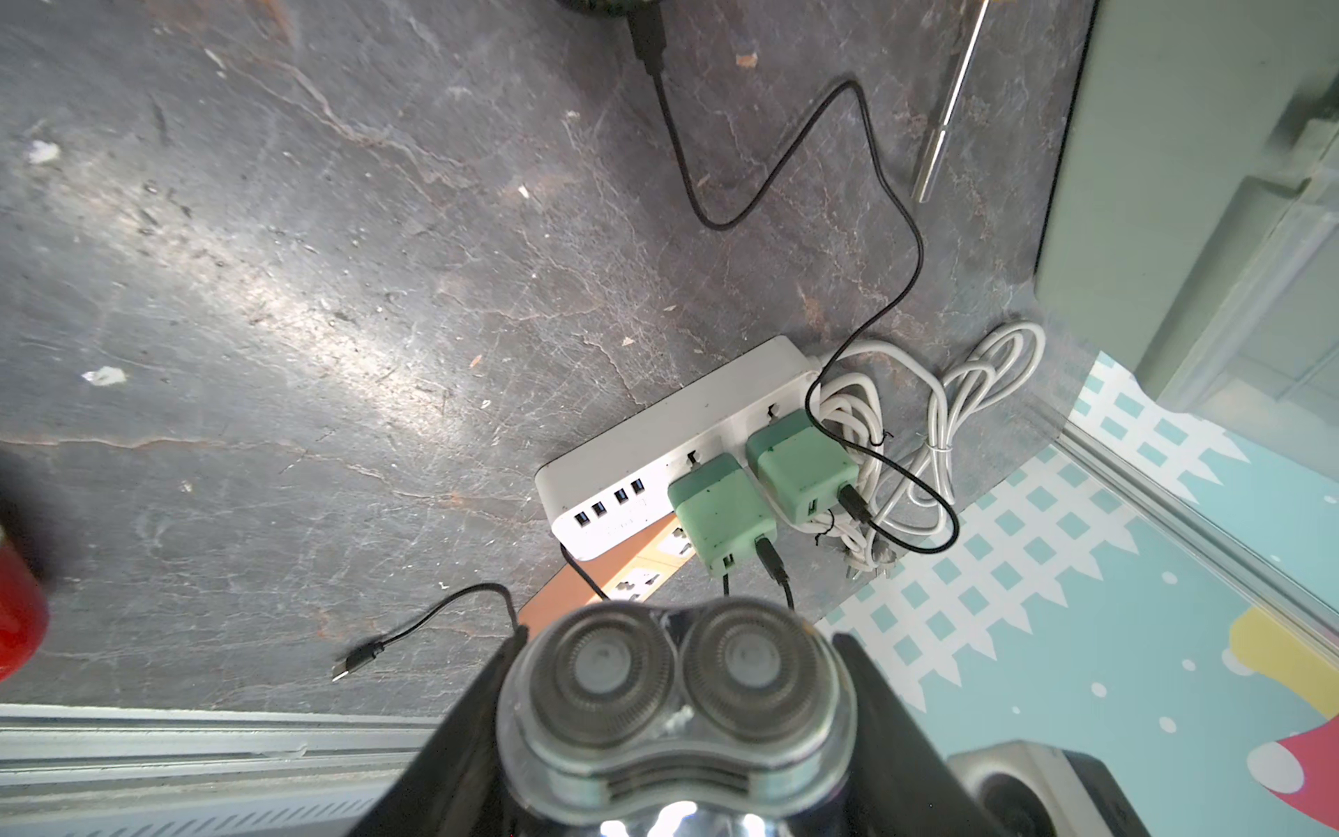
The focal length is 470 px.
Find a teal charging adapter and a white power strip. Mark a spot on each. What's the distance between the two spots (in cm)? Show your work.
Teal charging adapter: pixel (802, 466), depth ~ 23.5 cm
White power strip: pixel (602, 486), depth ~ 22.7 cm
Offset across the image ~ 10.0 cm
Depth offset = 23.5 - 22.7 = 0.8 cm
Distance = sqrt(offset across the image**2 + depth offset**2) = sqrt(10.0**2 + 0.8**2) = 10.0 cm
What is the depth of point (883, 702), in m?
0.074
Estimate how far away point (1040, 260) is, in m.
0.336
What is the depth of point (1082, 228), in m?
0.287
